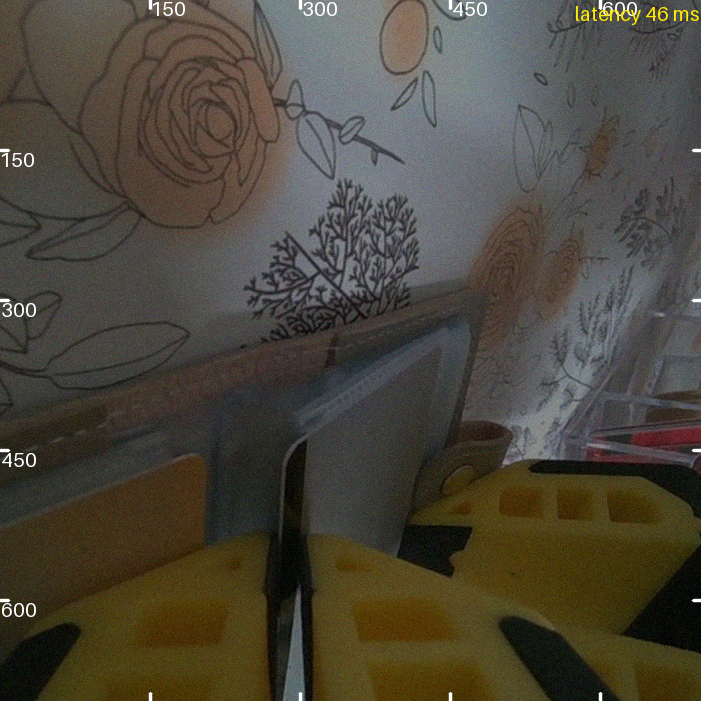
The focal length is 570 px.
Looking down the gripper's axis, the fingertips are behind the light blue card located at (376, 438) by two centimetres.
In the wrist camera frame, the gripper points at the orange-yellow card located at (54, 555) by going up.
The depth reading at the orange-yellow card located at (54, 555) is seven centimetres.
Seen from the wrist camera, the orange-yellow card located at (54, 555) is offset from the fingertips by three centimetres to the left.
